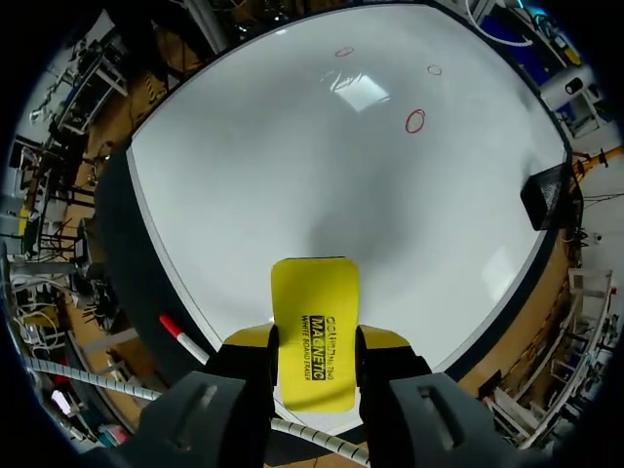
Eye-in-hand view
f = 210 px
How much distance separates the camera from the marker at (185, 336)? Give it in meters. 0.20 m
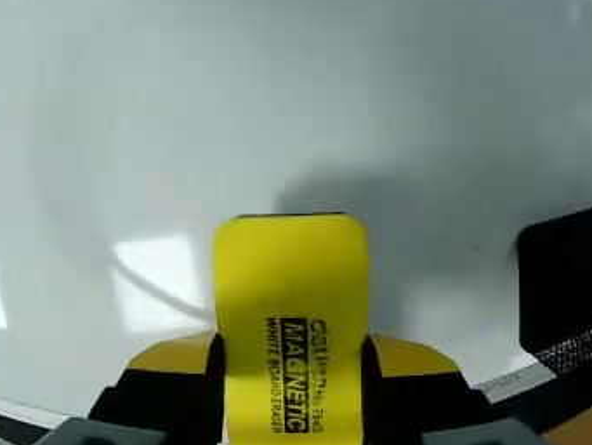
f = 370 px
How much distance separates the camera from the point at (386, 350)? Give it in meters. 0.11 m
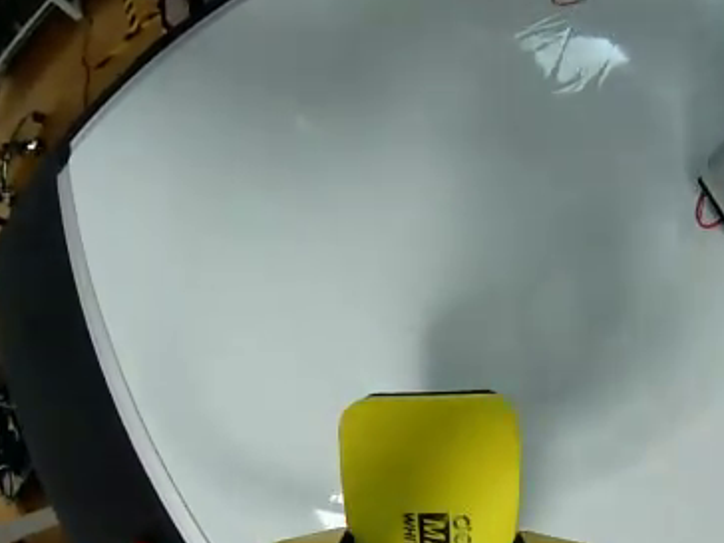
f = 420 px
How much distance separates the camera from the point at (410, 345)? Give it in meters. 0.19 m
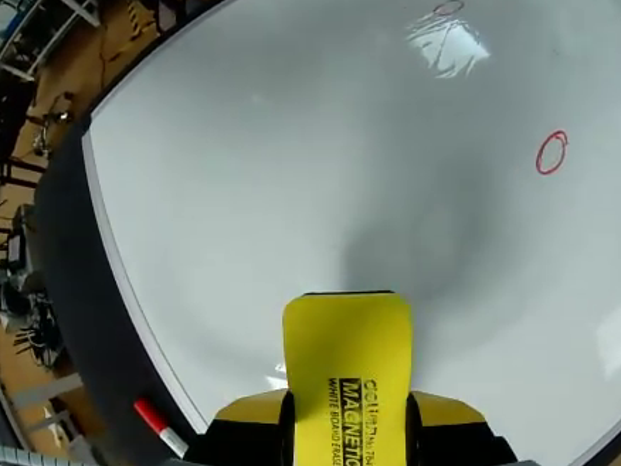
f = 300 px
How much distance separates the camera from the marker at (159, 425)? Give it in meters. 0.21 m
